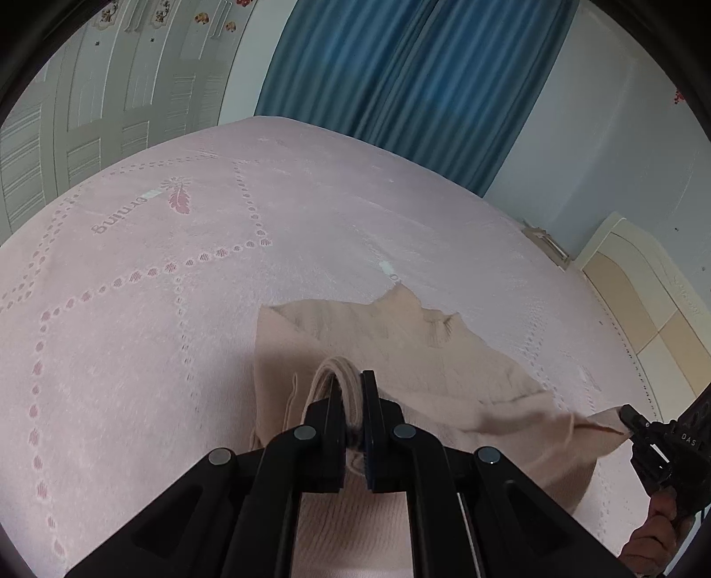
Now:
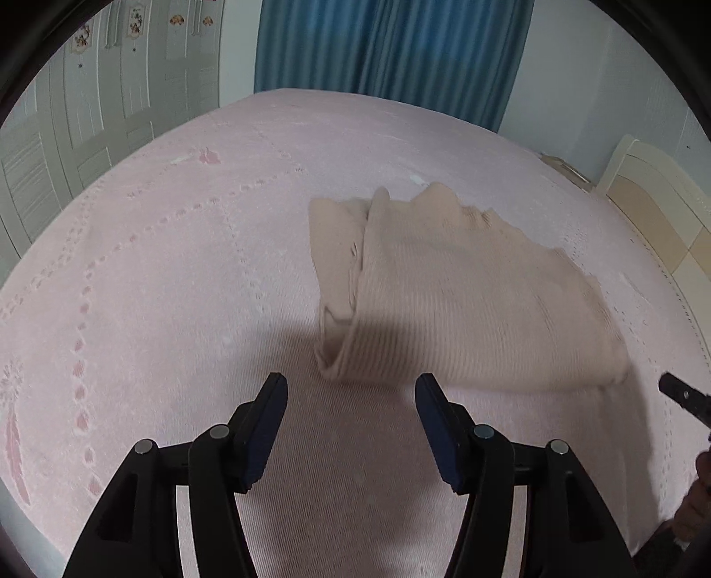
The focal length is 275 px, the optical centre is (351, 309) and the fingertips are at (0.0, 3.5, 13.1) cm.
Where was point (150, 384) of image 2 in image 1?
[99, 477]
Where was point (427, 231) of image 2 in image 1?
[379, 346]
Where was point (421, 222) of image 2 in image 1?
[376, 333]
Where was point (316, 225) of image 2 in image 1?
[261, 338]
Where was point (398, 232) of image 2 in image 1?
[349, 348]
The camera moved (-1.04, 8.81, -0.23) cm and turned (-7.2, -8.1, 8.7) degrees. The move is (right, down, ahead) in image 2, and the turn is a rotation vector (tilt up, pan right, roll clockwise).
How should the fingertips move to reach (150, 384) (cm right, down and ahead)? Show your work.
In image 1: (99, 477)
Lens distortion: too large to triangulate
Depth ≈ 15.8 cm
Right of the camera ≈ -14.9 cm
Down from the camera ≈ 5.6 cm
From the fingertips = (right, down, depth) - fingertips = (-14.9, 5.6, 15.8) - (0.0, 3.5, 13.1) = (-14.9, 2.1, 2.7) cm
If I closed now, would that point be between the fingertips? no
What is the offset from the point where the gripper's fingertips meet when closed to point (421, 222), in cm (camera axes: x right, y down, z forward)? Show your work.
In image 1: (376, 333)
Lens distortion: too large to triangulate
Depth ≈ 32.1 cm
Right of the camera ≈ 8.8 cm
Down from the camera ≈ -10.9 cm
From the fingertips = (right, down, depth) - fingertips = (8.8, -10.9, 32.1) - (0.0, 3.5, 13.1) = (8.8, -14.4, 19.0) cm
If I closed now, would that point be between the fingertips? no
